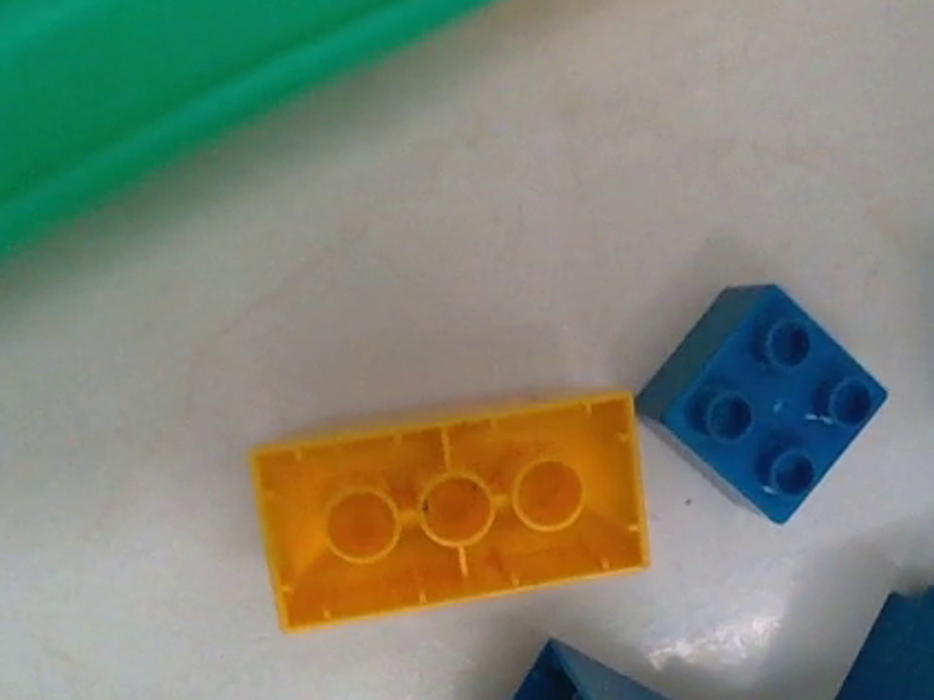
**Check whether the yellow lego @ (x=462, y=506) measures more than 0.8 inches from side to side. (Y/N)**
Y

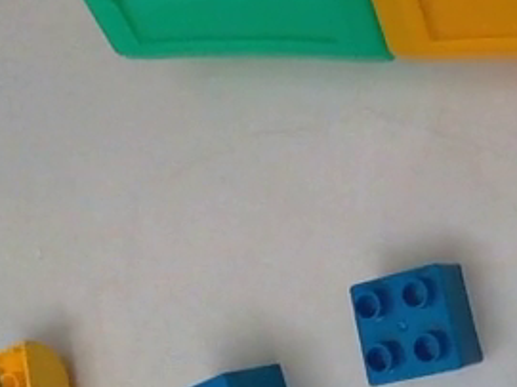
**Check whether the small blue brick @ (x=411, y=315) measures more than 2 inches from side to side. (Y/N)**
N

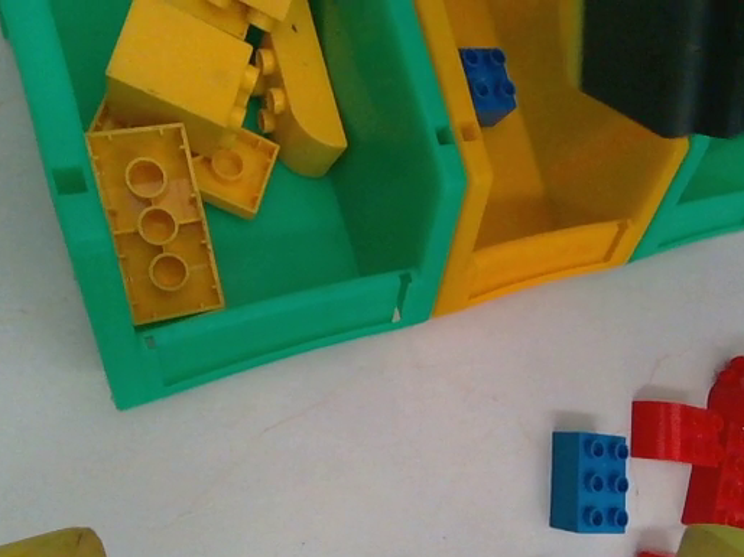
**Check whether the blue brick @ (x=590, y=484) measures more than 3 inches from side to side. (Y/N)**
N

